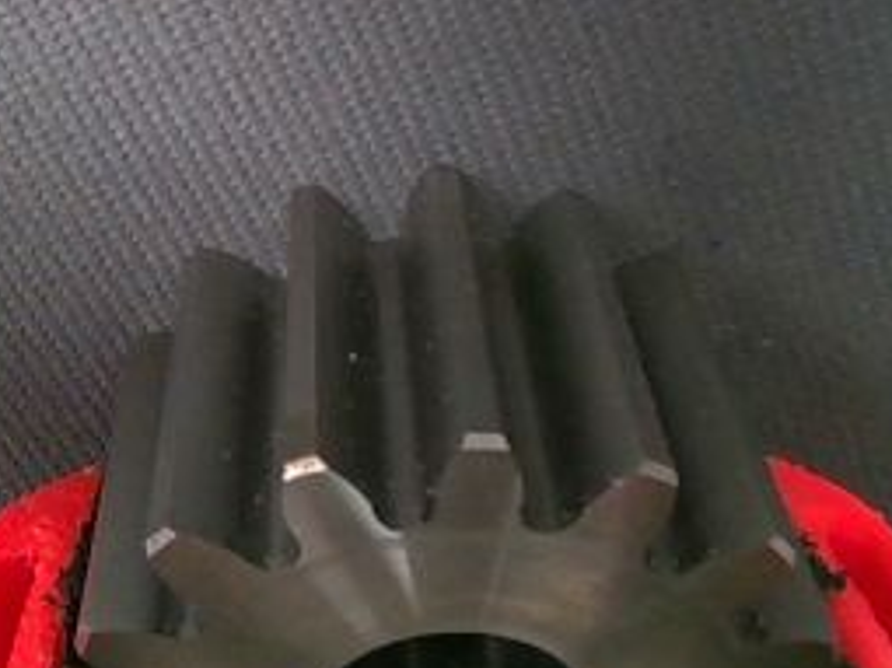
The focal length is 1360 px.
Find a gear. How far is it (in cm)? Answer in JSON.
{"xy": [414, 610], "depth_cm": 7.2}
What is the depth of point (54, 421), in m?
0.10
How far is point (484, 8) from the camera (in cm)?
8.0
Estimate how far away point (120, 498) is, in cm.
8.3
